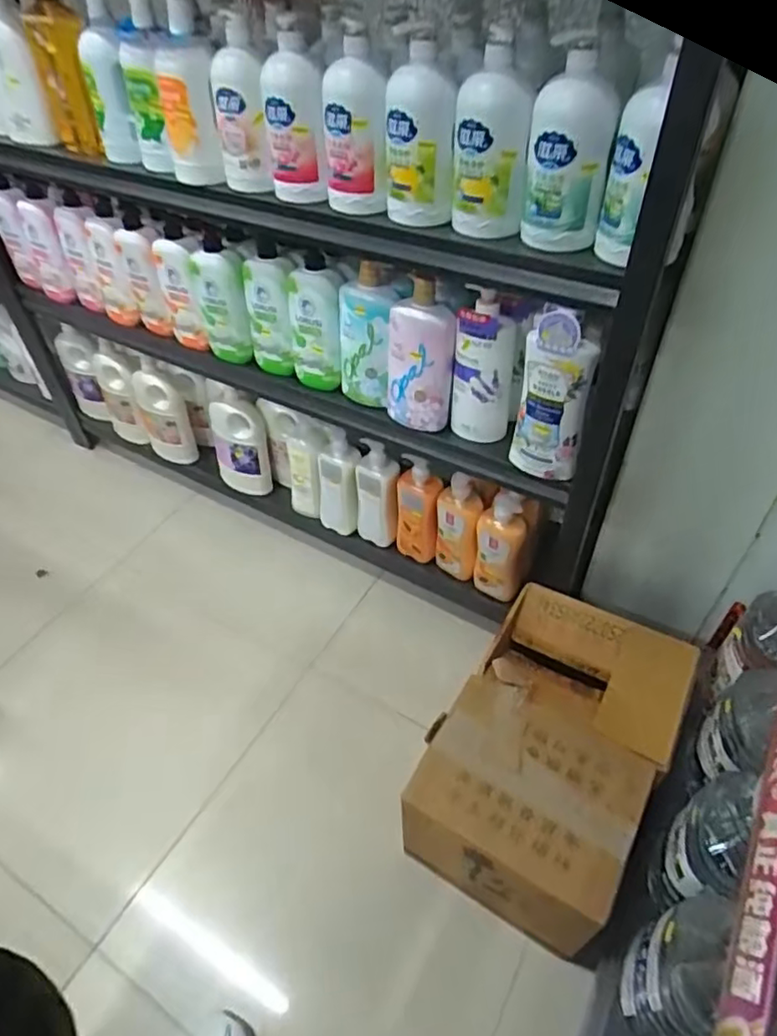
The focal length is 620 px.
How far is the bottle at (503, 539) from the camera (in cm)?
117.8
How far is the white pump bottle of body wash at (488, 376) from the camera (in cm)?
95.8
